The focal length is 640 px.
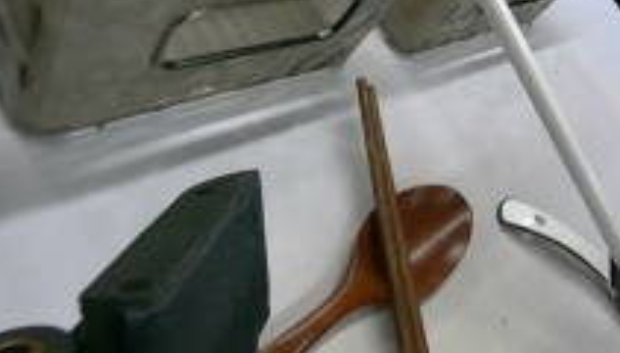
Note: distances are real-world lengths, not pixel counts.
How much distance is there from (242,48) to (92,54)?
60 mm

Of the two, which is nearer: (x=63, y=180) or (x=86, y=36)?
(x=86, y=36)

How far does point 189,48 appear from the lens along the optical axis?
0.223m

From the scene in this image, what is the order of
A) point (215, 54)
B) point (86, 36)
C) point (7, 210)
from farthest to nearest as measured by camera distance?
point (215, 54) → point (7, 210) → point (86, 36)

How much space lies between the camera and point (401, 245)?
0.248 meters

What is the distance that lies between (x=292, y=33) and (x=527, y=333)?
0.168m

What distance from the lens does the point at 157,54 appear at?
209 mm

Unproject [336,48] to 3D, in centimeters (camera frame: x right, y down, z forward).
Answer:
(1.3, -5.7, 28.5)

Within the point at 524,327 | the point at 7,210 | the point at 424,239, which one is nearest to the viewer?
the point at 7,210

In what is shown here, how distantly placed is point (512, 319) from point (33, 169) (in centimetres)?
20.0

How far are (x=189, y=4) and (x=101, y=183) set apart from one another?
71 mm

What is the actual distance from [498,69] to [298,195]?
0.584ft

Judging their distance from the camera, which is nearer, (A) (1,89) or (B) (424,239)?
(A) (1,89)

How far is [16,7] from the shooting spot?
0.615 feet

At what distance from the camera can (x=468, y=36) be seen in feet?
1.206

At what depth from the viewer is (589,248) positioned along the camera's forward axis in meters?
0.311

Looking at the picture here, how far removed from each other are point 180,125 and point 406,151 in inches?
4.19

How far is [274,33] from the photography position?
0.242 metres

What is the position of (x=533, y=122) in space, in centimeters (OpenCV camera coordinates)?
(13.3, -3.2, 36.3)

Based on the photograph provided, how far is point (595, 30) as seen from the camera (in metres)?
0.459

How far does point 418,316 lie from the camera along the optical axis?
9.40 inches

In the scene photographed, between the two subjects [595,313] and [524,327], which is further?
[595,313]

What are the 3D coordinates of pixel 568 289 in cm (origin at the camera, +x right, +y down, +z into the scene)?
(13.1, 5.8, 30.7)
